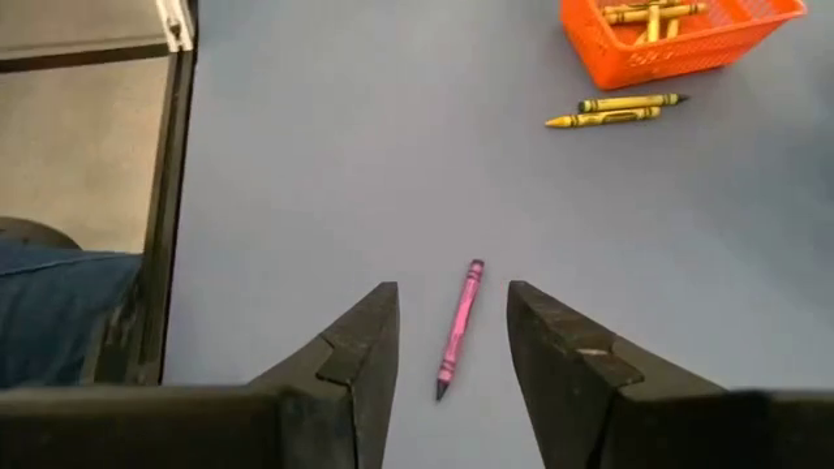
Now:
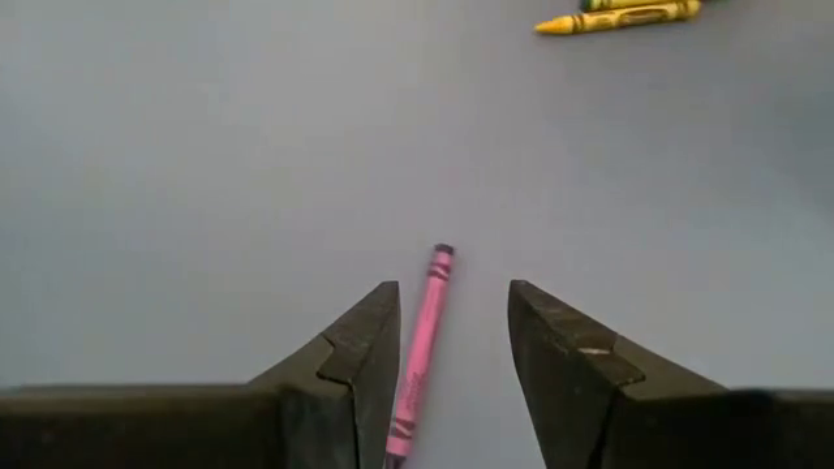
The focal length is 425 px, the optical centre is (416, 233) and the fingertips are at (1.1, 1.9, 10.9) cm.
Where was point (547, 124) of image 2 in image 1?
[551, 188]
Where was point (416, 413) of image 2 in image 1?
[456, 358]
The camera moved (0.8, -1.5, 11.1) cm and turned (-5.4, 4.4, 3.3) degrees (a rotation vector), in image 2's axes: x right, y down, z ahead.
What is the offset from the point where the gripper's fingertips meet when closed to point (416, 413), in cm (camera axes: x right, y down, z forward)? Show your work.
Same point in image 1: (456, 358)
Lens distortion: small
With the camera's turn undone = (456, 358) rotated by (5.4, -4.4, -3.3) degrees = (429, 314)
Disparity in y = 314 − 413 = -99 px
Pixels from centre = 314 − 233 = 81 px
Depth = (focal length × move down − pixels from centre × move ahead) ÷ disparity = (425 × (-1.5) − 81 × 11.1) ÷ (-99) = (-637.5 − 899.1) ÷ (-99) = -1536.6 ÷ (-99) = 15.5 cm
Right of the camera = (x − centre x) × depth ÷ focal length = (416 − 416) × 15.5 ÷ 425 = 0.0 cm
Down from the camera = (y − centre y) × depth ÷ focal length = (413 − 233) × 15.5 ÷ 425 = 6.6 cm
Offset = (right, down, depth) − fingertips = (0.0, 6.6, 15.5) − (1.1, 1.9, 10.9) = (-1.1, 4.7, 4.6) cm
Between the fingers? no
